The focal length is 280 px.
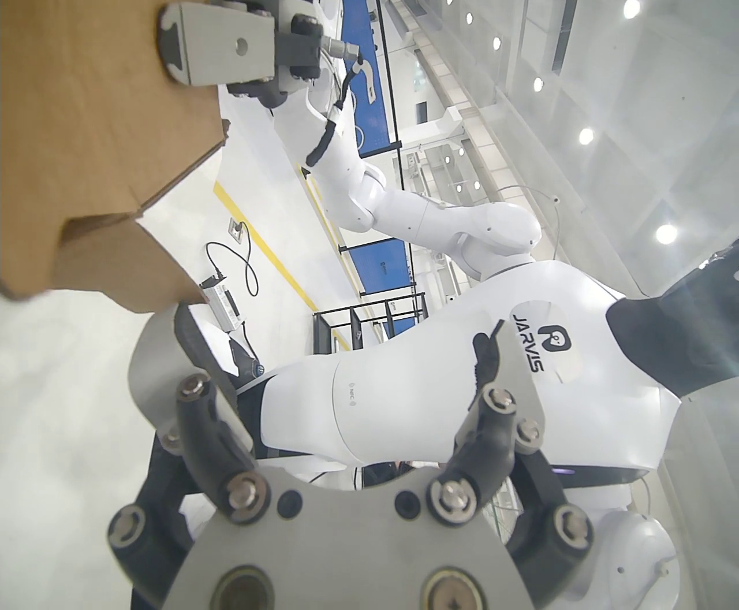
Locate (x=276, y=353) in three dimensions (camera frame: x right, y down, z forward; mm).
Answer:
(-525, 297, 1887)

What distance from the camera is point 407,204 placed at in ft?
1.61

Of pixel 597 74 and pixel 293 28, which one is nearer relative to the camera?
pixel 293 28

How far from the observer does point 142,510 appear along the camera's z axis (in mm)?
62

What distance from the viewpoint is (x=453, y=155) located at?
523.8cm

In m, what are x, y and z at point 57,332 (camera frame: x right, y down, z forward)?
(-0.271, 0.020, 0.235)

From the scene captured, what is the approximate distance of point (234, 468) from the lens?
6.5 cm

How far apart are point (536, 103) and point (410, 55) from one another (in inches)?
98.59

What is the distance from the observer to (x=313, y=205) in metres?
3.50

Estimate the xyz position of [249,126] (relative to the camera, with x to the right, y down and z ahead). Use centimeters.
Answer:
(-82.4, -145.9, 213.2)

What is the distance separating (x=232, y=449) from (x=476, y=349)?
349 mm

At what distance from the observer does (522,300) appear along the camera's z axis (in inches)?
13.53

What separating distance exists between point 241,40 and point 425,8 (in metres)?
7.76

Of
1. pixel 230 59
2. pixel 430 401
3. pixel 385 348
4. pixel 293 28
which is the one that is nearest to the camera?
pixel 230 59

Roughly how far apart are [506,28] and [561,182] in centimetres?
254.2

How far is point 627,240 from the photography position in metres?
3.19

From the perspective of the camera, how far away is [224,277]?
1381 mm

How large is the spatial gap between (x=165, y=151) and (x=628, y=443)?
17.59 inches

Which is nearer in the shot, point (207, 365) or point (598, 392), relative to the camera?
point (207, 365)

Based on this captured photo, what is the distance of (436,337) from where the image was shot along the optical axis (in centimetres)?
41.4

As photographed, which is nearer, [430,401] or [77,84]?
[77,84]

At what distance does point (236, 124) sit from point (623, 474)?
252.0cm

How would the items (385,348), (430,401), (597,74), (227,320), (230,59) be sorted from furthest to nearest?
(597,74) > (227,320) > (385,348) > (430,401) > (230,59)
